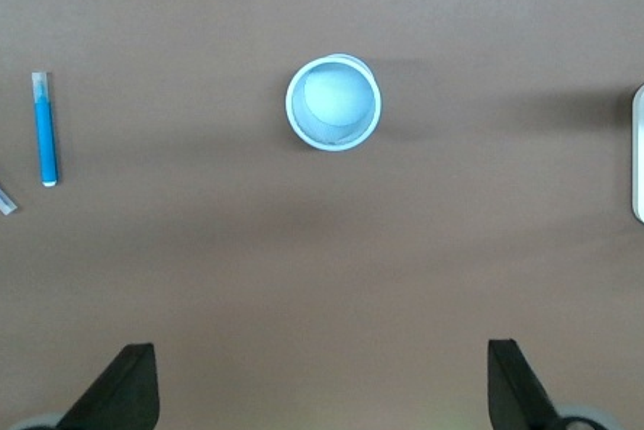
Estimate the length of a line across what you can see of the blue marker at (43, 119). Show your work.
Physical size ≈ 13.0 cm
Edges: (38, 73), (51, 186)
Apparent size = sqrt((51 - 38)^2 + (186 - 73)^2) = 114 px
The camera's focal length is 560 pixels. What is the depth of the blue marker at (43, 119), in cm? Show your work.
Depth = focal length * physical size / apparent size = 560 * 13.0 / 114 = 63.9 cm
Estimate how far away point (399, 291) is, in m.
0.673
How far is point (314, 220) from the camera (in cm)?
65.8
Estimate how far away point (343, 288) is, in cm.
67.5
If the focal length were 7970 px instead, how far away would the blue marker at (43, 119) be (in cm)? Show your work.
Depth = focal length * physical size / apparent size = 7970 * 13.0 / 114 = 908.9 cm
